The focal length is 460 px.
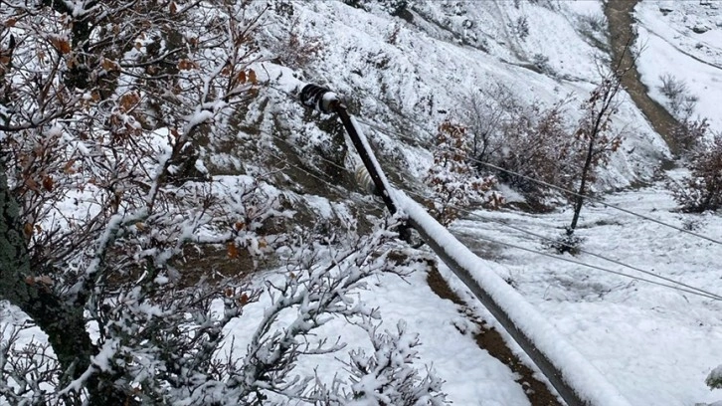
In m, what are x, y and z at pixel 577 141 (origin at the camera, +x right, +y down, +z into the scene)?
(6.60, -1.87, 14.11)

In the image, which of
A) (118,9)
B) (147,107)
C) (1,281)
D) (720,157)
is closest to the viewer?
(1,281)

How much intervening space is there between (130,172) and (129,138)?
716 millimetres

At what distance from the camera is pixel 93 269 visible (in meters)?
2.78

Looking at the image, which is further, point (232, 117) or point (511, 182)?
point (511, 182)

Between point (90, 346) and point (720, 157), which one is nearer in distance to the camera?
point (90, 346)

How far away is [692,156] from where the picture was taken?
22219mm

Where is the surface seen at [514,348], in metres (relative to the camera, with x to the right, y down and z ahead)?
(1.85, 1.75, 5.55)

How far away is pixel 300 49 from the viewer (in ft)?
52.3

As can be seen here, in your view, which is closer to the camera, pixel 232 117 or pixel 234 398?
pixel 234 398

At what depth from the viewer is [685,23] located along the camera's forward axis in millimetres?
39844

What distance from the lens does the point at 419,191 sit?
570 inches

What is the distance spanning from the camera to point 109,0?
4.91m

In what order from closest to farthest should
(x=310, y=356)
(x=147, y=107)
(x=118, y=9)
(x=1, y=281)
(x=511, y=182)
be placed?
(x=1, y=281) < (x=118, y=9) < (x=310, y=356) < (x=147, y=107) < (x=511, y=182)

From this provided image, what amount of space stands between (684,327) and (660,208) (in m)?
12.9

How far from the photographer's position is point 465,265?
5.49 m

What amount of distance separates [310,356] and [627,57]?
39.1m

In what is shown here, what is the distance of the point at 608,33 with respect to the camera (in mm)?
37750

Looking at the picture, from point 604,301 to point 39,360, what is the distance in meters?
8.69

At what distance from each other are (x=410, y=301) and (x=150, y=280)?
4.46 meters

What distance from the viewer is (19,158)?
301cm

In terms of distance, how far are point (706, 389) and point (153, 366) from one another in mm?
5864

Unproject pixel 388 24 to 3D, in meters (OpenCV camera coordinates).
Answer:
(1.39, -9.08, 23.52)
